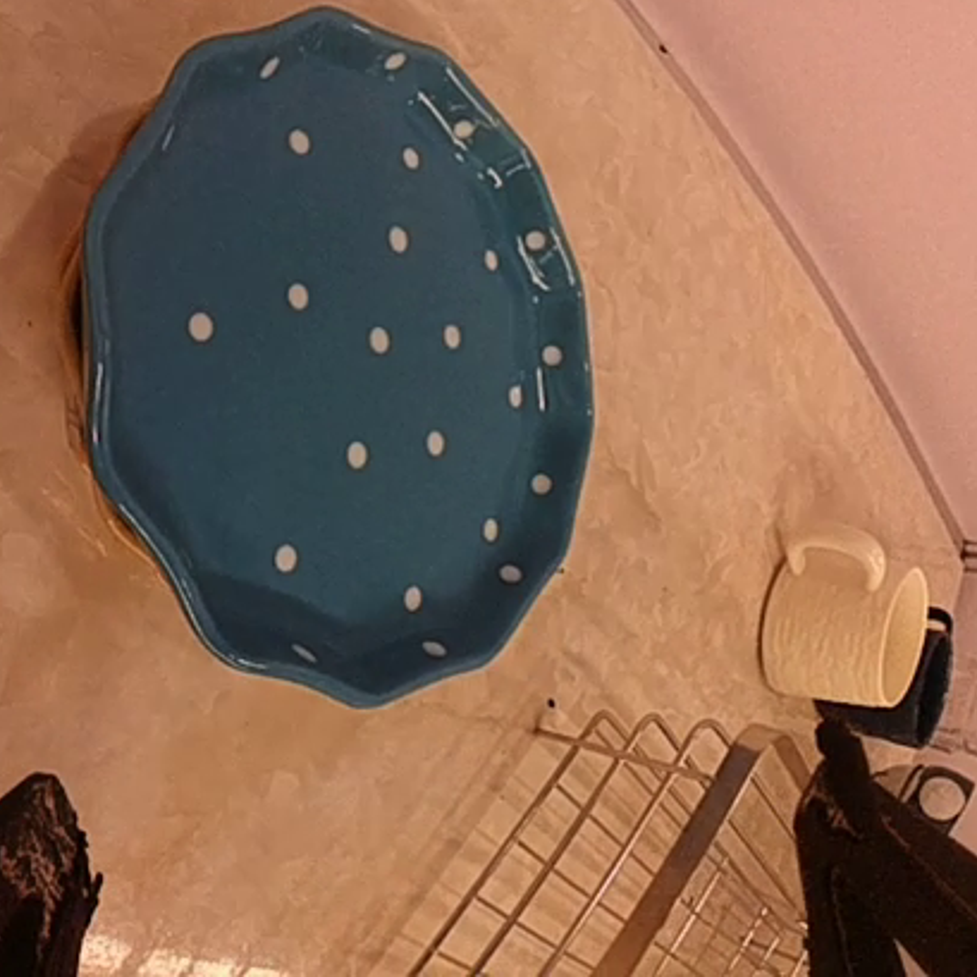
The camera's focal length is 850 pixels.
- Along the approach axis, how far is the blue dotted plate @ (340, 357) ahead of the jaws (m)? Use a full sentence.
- Counting only the direction the gripper points, the blue dotted plate @ (340, 357) is ahead of the jaw tips by 0.154 m.
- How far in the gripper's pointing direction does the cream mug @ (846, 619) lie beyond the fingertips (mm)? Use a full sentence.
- The cream mug @ (846, 619) lies ahead of the gripper tips, along the gripper axis, by 285 mm.
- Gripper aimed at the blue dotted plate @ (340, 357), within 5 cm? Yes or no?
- Yes
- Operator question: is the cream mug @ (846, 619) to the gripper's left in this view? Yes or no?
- No
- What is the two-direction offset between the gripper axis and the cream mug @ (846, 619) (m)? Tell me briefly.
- It's 0.252 m right and 0.225 m down.
